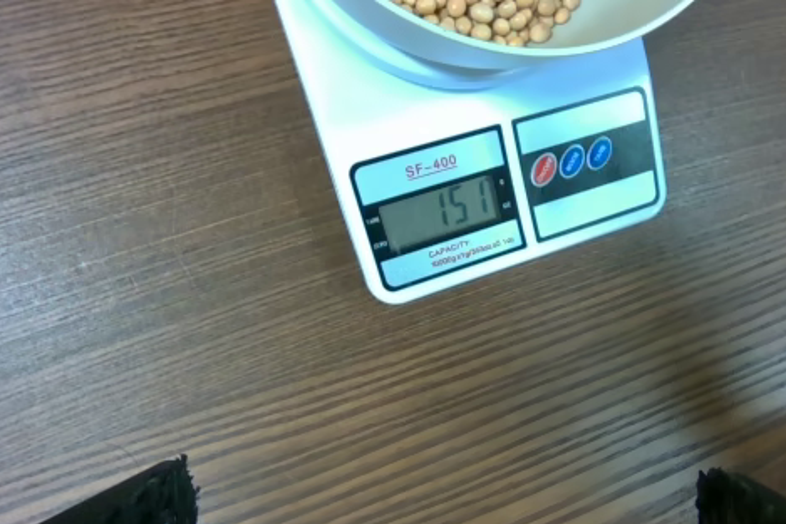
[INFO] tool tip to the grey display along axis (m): 0.16
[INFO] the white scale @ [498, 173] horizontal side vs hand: right
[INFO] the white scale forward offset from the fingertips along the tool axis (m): 0.17
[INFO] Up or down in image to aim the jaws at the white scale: up
